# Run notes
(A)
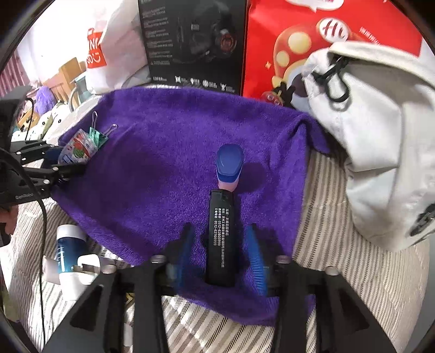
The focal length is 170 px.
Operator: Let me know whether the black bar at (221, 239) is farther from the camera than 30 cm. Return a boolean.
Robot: false
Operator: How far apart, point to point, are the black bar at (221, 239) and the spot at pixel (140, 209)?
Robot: 8.5 cm
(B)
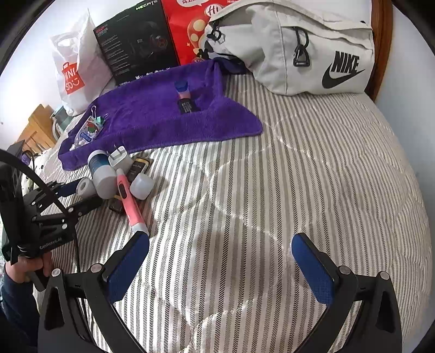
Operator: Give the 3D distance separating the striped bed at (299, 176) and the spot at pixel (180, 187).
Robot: 12.8 cm
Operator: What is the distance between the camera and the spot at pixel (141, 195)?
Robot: 16.2 cm
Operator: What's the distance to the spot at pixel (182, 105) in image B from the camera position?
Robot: 23.0 cm
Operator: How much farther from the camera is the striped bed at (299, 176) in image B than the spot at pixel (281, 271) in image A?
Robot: 9.8 cm
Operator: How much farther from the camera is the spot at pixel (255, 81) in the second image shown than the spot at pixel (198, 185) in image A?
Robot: 11.5 cm
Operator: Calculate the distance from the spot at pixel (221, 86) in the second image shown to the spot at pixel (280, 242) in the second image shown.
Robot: 21.7 cm
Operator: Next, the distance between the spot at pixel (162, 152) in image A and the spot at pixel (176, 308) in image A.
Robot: 16.2 cm
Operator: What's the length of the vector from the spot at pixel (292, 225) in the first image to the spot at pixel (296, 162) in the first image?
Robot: 6.2 cm
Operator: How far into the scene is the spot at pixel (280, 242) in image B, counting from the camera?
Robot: 13.5 cm
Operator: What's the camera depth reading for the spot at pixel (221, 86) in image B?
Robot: 21.5 cm
